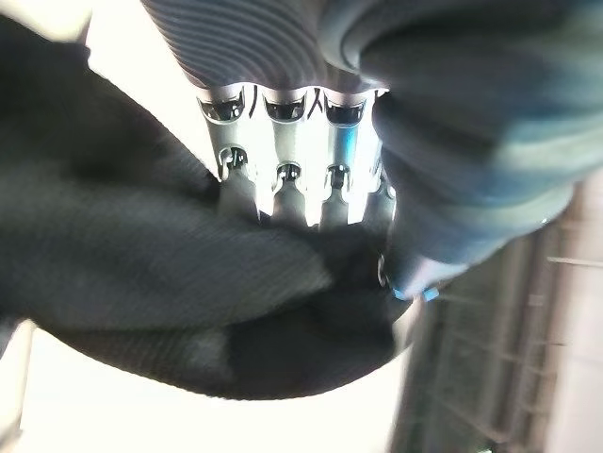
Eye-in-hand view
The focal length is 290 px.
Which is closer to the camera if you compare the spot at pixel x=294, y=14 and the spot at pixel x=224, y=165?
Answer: spot at pixel x=294, y=14
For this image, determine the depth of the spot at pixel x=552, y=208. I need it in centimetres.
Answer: 6.3
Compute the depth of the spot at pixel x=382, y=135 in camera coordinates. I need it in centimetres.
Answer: 7.0
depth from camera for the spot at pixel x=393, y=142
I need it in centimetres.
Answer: 6.7
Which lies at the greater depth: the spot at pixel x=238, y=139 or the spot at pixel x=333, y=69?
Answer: spot at pixel x=238, y=139
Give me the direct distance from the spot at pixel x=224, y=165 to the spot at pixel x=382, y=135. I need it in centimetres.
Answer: 6.1
